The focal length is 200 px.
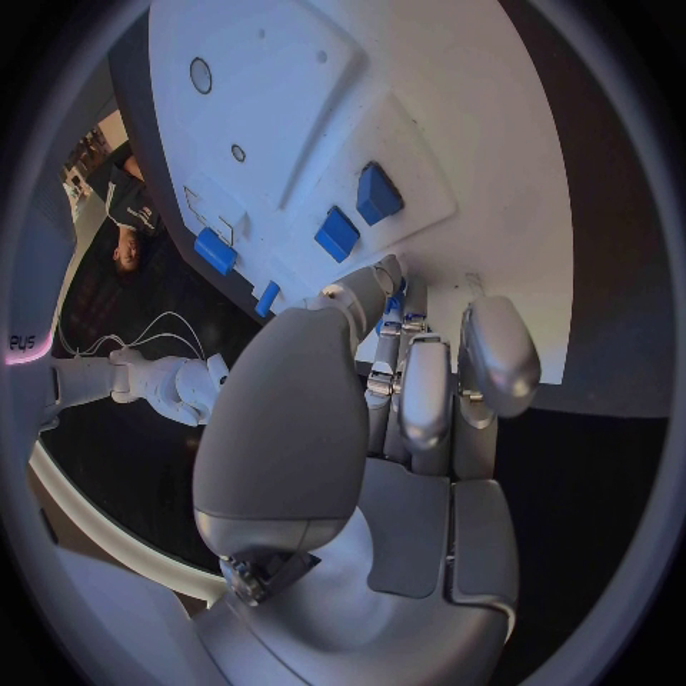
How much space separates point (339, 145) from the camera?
7.5 cm

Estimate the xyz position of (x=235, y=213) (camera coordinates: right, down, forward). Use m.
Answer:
(-0.100, -0.094, 0.144)

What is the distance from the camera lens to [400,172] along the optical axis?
0.238 ft

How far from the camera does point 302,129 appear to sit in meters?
0.073

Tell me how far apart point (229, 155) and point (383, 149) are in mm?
109

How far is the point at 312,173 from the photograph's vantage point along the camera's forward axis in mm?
94

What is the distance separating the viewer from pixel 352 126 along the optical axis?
0.066 meters

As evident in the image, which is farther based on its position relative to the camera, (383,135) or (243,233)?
(243,233)

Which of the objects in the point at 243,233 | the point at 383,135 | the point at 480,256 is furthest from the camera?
the point at 243,233

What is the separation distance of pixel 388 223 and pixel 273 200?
85 millimetres

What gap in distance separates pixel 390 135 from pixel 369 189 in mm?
21

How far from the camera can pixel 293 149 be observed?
0.084 meters

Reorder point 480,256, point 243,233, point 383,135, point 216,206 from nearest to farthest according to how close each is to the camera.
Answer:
1. point 383,135
2. point 480,256
3. point 216,206
4. point 243,233

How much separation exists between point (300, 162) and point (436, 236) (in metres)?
0.083

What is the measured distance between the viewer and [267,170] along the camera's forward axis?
0.102 metres

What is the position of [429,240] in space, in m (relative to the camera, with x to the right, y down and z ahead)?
(0.047, -0.047, 0.099)

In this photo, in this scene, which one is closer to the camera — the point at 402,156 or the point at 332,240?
the point at 402,156

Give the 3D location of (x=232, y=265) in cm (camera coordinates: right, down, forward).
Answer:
(-15.8, -8.7, 23.6)

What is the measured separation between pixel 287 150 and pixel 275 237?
0.275 feet

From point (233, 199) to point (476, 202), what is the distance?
0.600 feet

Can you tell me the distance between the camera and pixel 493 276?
0.305 ft

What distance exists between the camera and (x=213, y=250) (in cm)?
21.1

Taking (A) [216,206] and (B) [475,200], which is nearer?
(B) [475,200]
